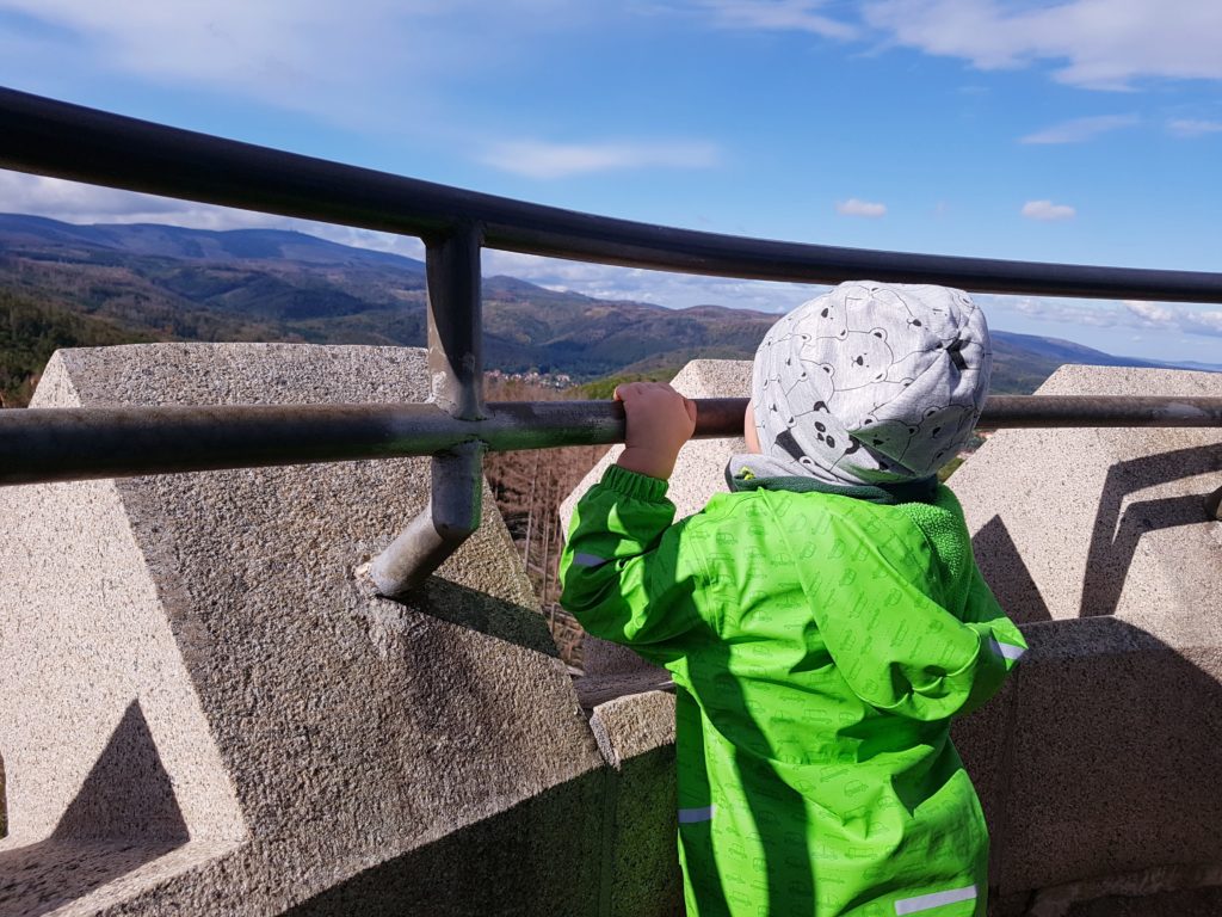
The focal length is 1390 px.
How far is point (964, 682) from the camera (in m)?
1.112
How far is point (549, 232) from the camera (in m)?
1.084
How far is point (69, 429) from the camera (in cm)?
85.9
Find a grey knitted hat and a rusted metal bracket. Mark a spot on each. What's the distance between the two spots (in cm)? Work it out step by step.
Grey knitted hat: at (870, 386), depth ≈ 110.3 cm
Rusted metal bracket: at (461, 405), depth ≈ 105.1 cm
Difference in the image plane ≈ 32.0 cm
Depth difference = 110.3 − 105.1 = 5.2 cm
Straight-line distance = √(difference in the image plane² + depth difference²) = √(32.0² + 5.2²) = 32.4 cm
